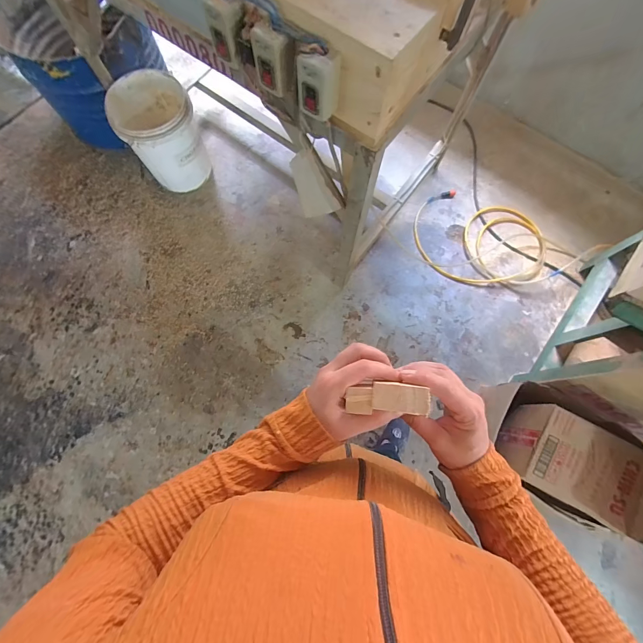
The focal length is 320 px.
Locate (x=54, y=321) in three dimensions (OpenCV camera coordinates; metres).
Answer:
(-1.135, -0.001, 1.356)

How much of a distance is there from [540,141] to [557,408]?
4.637ft

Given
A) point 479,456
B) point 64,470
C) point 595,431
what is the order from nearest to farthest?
point 479,456
point 595,431
point 64,470

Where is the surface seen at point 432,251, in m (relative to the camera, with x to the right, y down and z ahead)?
(0.510, -0.321, 1.472)

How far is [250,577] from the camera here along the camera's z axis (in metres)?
0.171

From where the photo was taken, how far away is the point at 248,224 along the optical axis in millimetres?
1540

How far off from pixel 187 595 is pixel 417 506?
0.732 ft

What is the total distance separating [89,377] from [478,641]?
1535 mm

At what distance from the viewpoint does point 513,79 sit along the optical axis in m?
1.537

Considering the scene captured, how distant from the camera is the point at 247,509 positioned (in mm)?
208

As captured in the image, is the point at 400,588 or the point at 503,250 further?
the point at 503,250

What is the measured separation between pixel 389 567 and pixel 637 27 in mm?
1984

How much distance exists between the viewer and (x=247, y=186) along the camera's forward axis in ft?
5.141

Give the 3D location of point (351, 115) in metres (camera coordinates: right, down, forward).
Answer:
(0.057, -0.394, 0.610)

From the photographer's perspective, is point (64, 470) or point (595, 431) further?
point (64, 470)

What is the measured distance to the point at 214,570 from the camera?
0.174 meters

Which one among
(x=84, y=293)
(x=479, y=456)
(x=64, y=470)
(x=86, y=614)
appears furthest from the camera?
(x=84, y=293)

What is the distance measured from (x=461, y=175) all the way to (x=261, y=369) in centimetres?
133.4

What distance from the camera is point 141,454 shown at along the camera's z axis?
3.987 ft

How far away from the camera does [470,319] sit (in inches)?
54.92

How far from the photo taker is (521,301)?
141.5cm

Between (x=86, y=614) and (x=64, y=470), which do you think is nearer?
(x=86, y=614)

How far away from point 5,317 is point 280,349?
3.938ft
